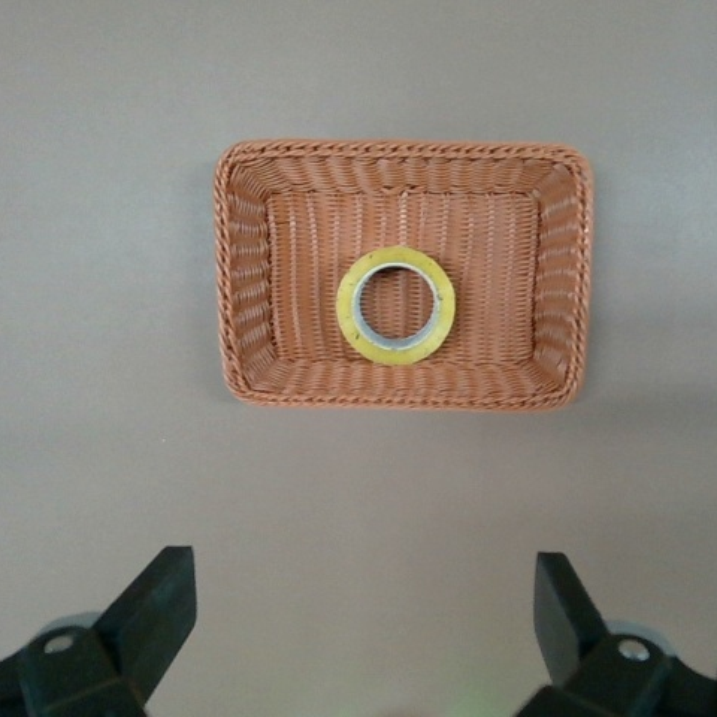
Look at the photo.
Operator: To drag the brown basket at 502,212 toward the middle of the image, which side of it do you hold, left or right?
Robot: left
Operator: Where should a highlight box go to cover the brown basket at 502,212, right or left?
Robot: right
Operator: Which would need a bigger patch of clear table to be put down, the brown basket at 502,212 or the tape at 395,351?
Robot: the brown basket
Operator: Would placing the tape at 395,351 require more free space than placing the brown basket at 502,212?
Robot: no
